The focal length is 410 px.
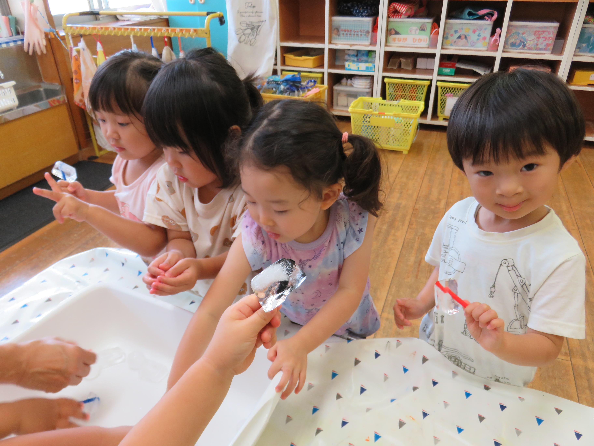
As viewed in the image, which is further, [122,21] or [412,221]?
[122,21]

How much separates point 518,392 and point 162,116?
0.75 metres

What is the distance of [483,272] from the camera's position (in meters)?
0.71

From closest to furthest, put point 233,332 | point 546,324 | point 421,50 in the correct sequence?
point 233,332 → point 546,324 → point 421,50

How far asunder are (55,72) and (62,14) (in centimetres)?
67

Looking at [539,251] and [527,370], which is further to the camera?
[527,370]

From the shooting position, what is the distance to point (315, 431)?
58cm

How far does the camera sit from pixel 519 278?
0.67m

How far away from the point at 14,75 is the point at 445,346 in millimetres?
2883

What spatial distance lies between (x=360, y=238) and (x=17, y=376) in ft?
1.95

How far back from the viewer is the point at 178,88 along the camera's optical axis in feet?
2.43

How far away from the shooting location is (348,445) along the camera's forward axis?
1.83ft

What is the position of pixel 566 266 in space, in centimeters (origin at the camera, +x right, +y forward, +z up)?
(40, 60, -6)

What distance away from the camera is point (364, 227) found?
769 mm

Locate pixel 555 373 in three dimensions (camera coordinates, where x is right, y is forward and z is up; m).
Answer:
(0.80, 1.26, -0.46)

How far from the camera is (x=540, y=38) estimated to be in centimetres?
270

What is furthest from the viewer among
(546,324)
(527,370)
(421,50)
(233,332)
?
(421,50)

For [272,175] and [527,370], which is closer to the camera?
[272,175]

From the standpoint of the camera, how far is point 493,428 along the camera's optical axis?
0.57 meters

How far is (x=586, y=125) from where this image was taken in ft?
9.84

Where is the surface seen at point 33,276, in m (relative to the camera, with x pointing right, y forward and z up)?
(-1.11, 1.72, -0.22)

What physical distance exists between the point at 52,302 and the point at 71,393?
223 mm

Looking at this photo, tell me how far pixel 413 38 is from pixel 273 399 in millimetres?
3005
